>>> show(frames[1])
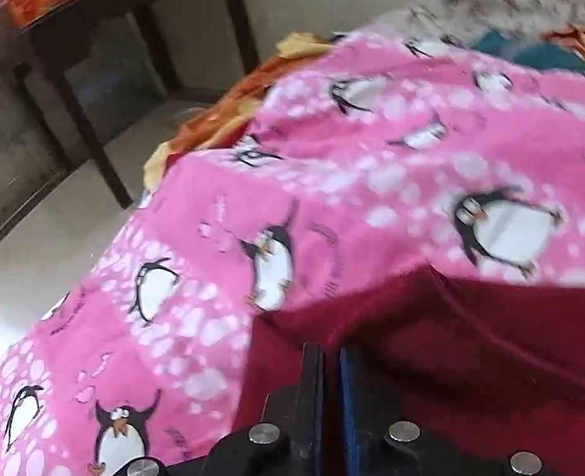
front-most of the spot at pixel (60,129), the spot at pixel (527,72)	spot at pixel (527,72)
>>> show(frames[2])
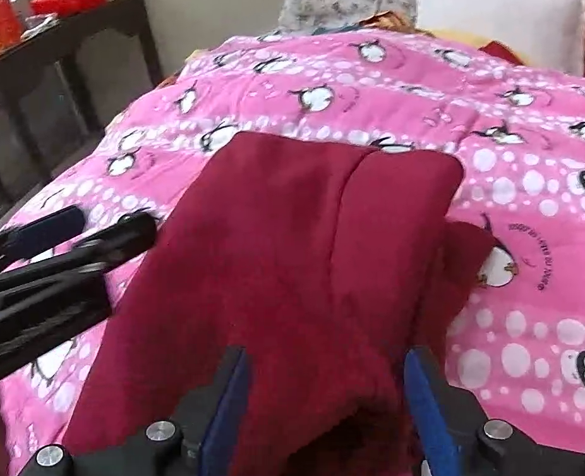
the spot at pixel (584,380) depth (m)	0.154
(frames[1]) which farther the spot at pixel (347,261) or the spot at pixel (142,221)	spot at pixel (142,221)
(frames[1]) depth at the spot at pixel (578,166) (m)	0.158
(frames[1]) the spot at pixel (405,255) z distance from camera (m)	0.165
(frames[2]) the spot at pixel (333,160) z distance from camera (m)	0.250
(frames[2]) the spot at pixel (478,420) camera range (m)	0.073
